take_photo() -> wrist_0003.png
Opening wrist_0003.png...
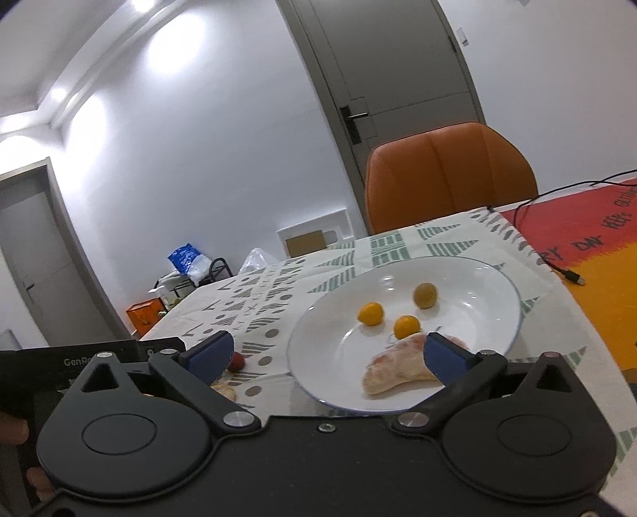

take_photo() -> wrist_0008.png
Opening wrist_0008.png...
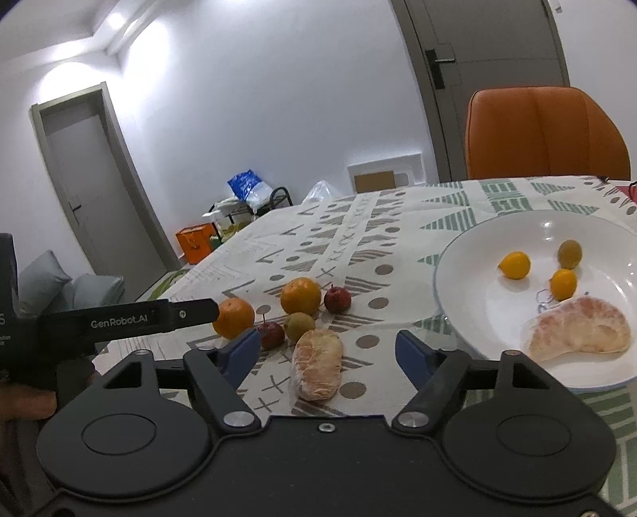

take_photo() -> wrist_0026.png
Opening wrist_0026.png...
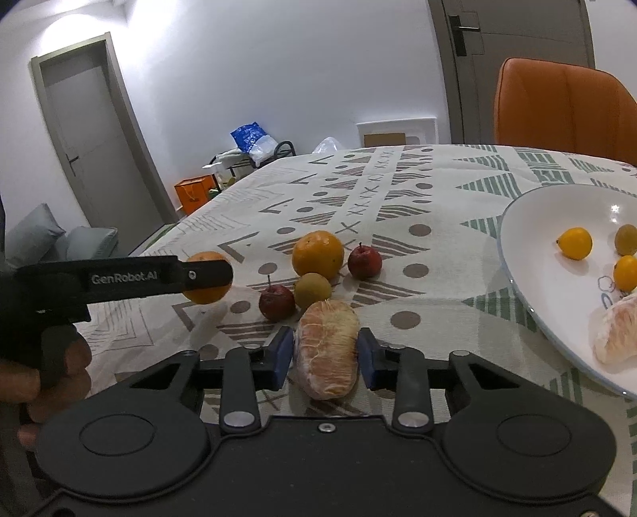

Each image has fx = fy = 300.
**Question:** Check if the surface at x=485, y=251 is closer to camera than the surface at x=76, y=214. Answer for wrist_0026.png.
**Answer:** yes

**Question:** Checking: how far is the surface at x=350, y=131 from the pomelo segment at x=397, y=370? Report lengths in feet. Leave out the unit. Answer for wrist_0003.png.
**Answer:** 5.2

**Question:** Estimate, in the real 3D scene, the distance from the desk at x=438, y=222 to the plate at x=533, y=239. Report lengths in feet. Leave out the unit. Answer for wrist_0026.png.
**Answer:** 0.3

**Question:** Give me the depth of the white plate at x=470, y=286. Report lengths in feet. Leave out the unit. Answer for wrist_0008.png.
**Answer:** 0.7

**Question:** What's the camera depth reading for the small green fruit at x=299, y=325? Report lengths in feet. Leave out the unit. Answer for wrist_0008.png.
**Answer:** 0.8

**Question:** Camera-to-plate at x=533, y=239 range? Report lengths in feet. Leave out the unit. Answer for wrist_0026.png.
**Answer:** 0.6

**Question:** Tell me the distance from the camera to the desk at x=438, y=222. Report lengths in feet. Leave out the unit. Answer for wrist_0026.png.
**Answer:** 0.8

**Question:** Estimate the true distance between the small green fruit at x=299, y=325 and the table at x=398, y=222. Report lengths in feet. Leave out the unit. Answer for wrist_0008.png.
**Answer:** 0.7

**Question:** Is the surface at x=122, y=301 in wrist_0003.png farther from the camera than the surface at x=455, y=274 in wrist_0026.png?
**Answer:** yes

